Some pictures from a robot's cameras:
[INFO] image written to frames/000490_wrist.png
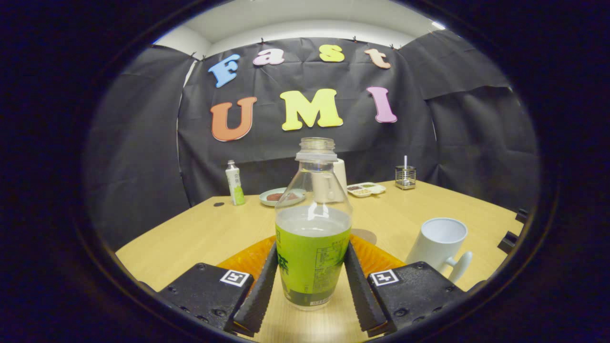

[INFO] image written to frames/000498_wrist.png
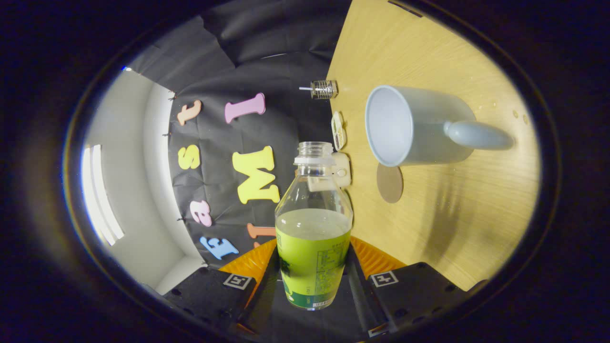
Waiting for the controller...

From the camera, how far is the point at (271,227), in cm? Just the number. 93.8
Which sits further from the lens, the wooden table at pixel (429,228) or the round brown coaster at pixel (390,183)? round brown coaster
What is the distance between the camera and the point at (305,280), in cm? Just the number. 9.5
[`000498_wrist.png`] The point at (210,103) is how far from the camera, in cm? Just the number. 78.5
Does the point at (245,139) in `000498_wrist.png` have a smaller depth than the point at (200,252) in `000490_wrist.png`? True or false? false
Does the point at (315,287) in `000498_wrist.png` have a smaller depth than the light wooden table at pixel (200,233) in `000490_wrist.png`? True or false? true
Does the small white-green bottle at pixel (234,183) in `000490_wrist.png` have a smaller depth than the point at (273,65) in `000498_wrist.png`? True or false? true
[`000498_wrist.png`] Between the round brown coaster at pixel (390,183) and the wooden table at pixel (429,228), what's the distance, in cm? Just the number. 15.6
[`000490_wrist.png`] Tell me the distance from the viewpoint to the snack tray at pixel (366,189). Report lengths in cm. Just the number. 62.1
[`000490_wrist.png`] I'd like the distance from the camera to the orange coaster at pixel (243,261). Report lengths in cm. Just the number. 8.8
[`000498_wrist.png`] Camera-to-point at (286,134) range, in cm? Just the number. 80.7
